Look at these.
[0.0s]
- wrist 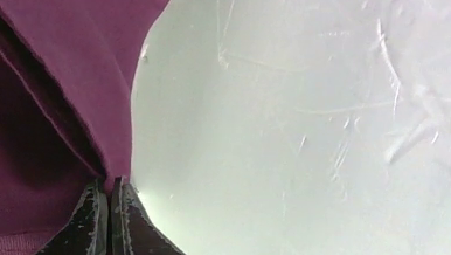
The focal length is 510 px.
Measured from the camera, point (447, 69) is 29.0 cm away.
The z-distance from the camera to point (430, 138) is 29.4 cm.
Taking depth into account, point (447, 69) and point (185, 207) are 20.3 cm apart.
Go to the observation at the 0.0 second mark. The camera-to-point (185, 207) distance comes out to 40.0 cm.
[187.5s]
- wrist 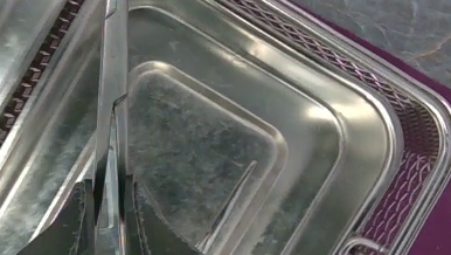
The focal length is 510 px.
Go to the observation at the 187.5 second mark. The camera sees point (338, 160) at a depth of 28.5 cm.
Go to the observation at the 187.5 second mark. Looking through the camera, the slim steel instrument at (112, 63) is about 14.3 cm away.
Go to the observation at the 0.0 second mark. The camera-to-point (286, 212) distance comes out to 34.4 cm.
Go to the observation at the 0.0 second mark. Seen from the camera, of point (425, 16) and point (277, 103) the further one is point (277, 103).
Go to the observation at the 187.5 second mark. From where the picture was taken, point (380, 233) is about 23.6 cm away.
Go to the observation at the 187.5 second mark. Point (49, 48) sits 21.5 cm from the camera.
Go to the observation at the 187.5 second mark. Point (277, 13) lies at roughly 22.1 cm from the camera.
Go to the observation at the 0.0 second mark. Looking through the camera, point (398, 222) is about 30.2 cm away.
